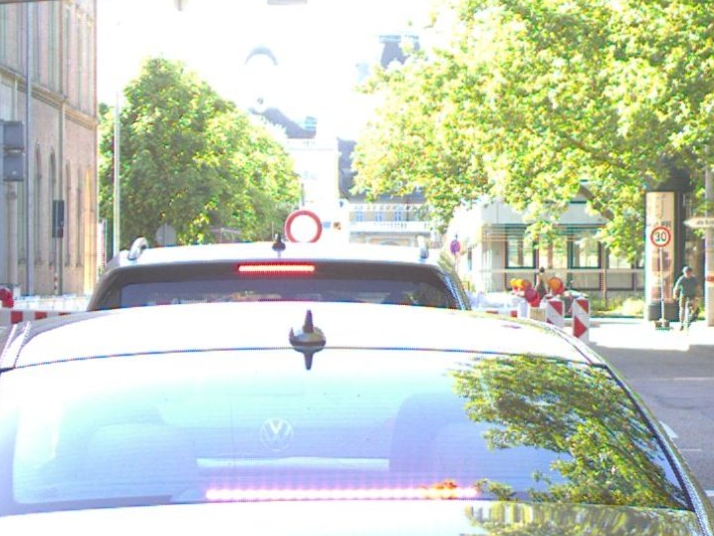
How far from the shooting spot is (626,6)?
72.7 meters

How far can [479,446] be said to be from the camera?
655cm

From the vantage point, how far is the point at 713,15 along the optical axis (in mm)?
70868

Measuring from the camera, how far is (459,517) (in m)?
6.17

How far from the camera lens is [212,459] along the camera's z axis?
6.50 meters

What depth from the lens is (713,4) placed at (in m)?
66.2
